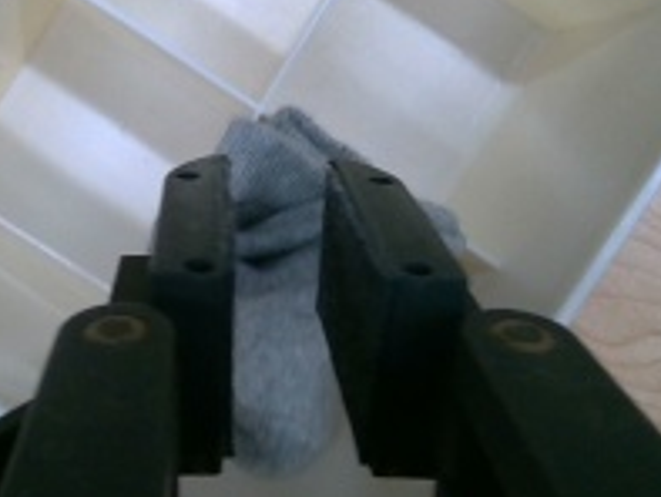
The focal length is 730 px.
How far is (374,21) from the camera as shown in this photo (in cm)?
18.9

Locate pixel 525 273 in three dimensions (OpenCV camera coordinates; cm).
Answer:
(3.5, 0.4, 14.2)

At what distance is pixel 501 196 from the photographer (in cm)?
17.1

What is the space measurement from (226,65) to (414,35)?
49 millimetres

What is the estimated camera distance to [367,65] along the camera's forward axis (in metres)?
0.190

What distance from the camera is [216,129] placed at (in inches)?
7.33

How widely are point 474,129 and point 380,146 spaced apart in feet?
0.082

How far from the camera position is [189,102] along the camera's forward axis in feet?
0.604

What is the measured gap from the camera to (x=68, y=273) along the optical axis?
18.3cm

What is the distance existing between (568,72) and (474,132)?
0.029 metres

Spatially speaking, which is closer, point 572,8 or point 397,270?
point 397,270

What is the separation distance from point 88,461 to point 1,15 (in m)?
0.118

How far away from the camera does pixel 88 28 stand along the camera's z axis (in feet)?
0.581

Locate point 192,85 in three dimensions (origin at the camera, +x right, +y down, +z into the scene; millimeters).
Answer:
(-36, -42, 184)

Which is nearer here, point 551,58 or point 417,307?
point 417,307

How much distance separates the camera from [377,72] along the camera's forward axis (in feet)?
0.627

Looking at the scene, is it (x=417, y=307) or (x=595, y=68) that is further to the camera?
(x=595, y=68)

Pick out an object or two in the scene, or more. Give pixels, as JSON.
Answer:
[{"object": "grey sock", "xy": [280, 297]}]
